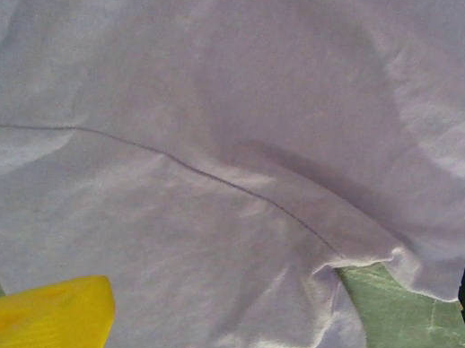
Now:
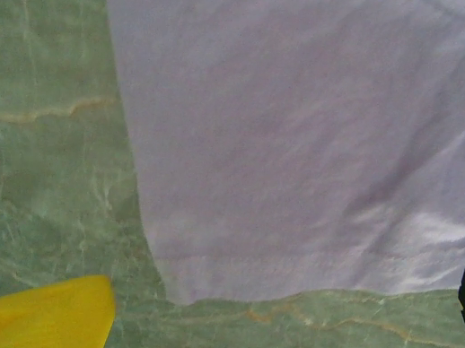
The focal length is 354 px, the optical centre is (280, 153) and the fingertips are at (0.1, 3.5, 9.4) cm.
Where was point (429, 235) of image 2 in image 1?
out of view
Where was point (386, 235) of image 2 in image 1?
out of view
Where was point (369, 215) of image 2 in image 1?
[226, 341]
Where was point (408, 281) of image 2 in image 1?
out of view
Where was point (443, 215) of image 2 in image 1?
[279, 341]
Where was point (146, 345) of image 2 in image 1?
out of view
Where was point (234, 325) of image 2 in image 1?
out of view
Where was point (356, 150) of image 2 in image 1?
[202, 292]
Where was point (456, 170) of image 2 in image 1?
[282, 304]
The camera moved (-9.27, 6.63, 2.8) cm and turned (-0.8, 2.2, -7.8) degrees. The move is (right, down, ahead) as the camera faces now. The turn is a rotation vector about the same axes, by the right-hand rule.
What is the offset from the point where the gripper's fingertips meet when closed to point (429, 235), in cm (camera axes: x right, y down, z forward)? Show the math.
Same point in image 1: out of view, so can't triangulate
Depth by eye ≈ 16.3 cm
Right of the camera = (x - centre x) · depth / focal length = (429 - 280) · 16.3 / 354 = 6.9 cm
Down from the camera = (y - centre y) · depth / focal length = (235 - 153) · 16.3 / 354 = 3.8 cm
Offset = (right, down, depth) - fingertips = (6.9, 3.8, 16.3) - (0.1, 3.5, 9.4) = (6.8, 0.3, 6.9) cm
Is that point where the fingertips would close? no
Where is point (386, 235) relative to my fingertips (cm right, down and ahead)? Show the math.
Same point in image 1: out of view, so can't triangulate
Depth by eye ≈ 16.9 cm
Right of the camera = (x - centre x) · depth / focal length = (386 - 280) · 16.9 / 354 = 5.1 cm
Down from the camera = (y - centre y) · depth / focal length = (235 - 153) · 16.9 / 354 = 3.9 cm
Offset = (right, down, depth) - fingertips = (5.1, 3.9, 16.9) - (0.1, 3.5, 9.4) = (5.0, 0.4, 7.5) cm
Is that point where the fingertips would close? no
